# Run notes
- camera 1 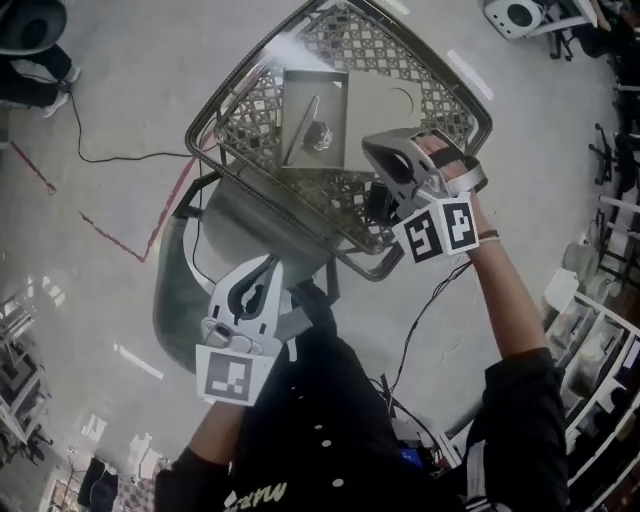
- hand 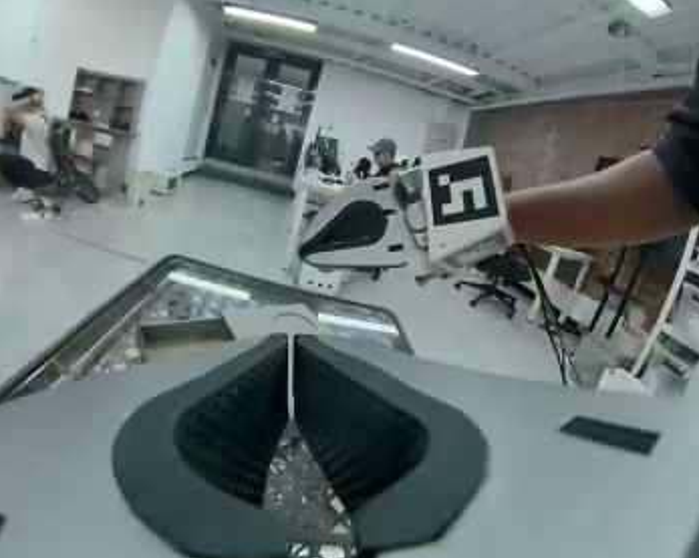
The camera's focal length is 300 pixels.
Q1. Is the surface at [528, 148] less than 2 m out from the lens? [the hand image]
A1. no

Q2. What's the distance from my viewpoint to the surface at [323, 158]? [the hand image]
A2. 3.18 m

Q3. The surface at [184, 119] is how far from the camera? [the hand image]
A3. 3.34 m

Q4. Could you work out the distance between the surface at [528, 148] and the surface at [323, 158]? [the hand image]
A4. 2.99 m

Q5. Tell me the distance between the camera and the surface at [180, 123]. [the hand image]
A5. 3.28 m

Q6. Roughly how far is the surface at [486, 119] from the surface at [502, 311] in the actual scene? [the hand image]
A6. 3.45 m

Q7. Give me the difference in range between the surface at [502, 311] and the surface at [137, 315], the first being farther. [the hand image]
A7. 2.52 m

